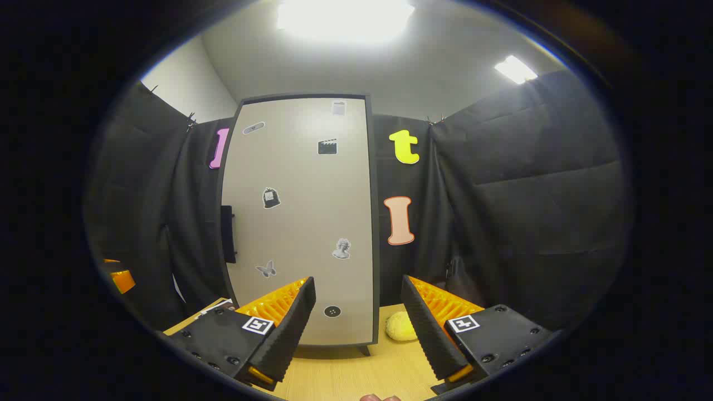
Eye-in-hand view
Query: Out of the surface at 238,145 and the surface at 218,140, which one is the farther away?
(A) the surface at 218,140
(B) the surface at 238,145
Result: A
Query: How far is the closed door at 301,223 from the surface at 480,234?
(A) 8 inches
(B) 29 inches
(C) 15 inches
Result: B
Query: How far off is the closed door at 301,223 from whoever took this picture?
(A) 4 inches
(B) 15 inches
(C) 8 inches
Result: B
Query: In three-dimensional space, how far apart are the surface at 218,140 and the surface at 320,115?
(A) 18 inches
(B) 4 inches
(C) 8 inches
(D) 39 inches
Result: D
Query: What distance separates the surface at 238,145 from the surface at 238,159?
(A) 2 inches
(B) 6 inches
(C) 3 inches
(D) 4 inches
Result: A
